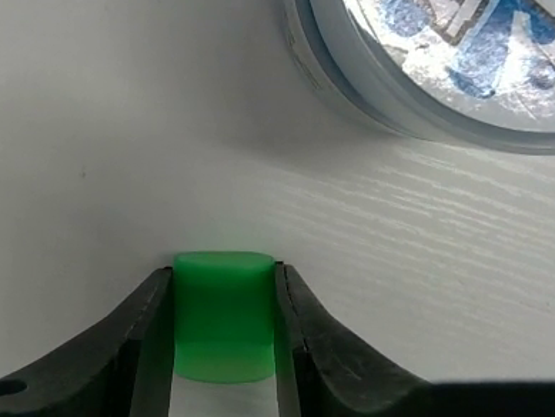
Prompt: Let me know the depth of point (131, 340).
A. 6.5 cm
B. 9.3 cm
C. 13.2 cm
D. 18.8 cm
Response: B. 9.3 cm

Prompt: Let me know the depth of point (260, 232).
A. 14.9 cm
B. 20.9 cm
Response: A. 14.9 cm

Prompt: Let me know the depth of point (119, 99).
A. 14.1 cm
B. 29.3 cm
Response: A. 14.1 cm

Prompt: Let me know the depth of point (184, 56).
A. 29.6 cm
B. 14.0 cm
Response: B. 14.0 cm

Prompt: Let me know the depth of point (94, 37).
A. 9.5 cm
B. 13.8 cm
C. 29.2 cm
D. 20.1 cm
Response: B. 13.8 cm

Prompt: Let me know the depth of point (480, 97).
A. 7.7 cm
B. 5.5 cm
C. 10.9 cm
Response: A. 7.7 cm

